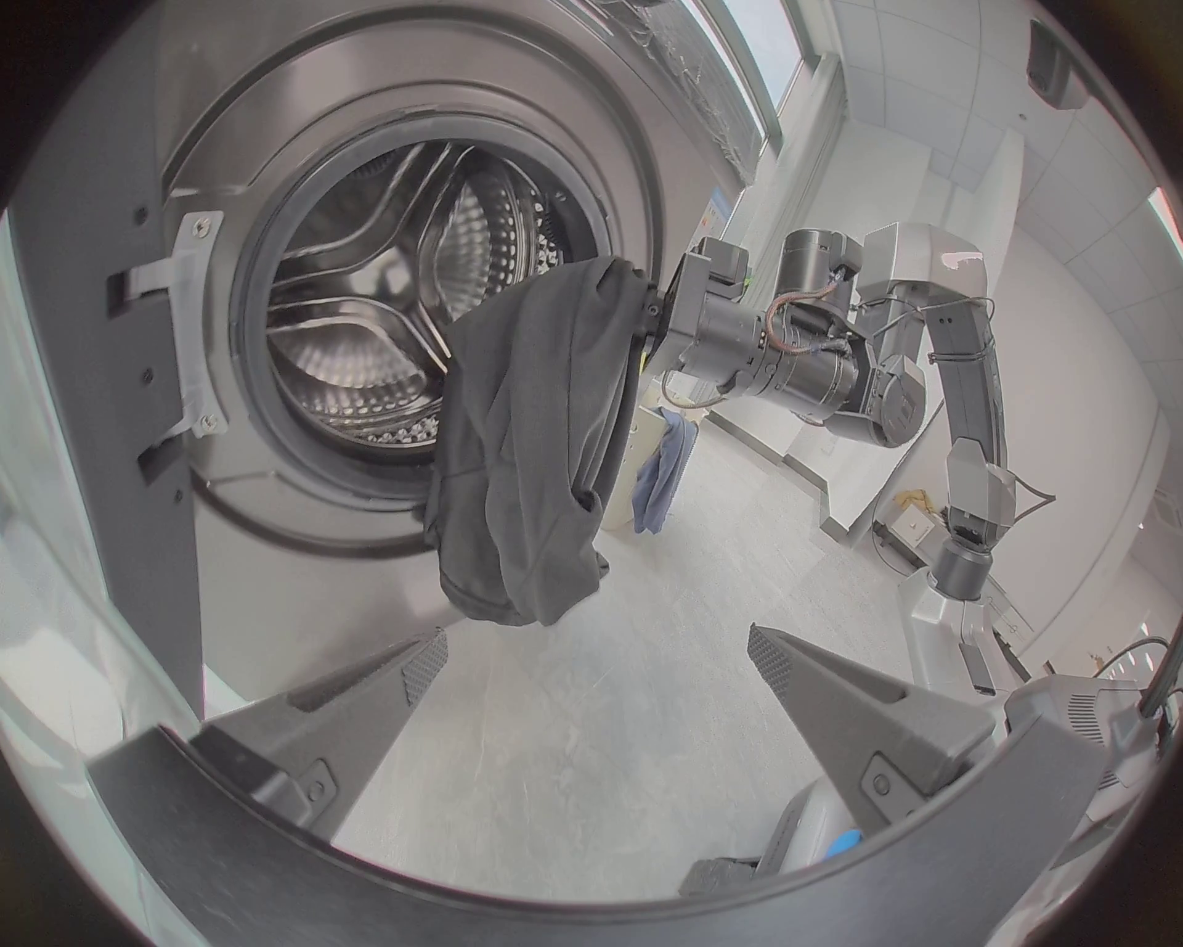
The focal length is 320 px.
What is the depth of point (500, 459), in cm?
19.3
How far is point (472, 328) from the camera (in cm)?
18.4
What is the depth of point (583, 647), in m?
0.552
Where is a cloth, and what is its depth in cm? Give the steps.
Pixel: (659, 478)
Edges: (641, 531), (680, 415)
Size in the image = √((680 - 641)² + (531 - 415)²) = 122 px
Real size ≈ 29.0 cm
Distance = focal length × real size / size in the image = 320 × 29.0 / 122 = 76.1 cm
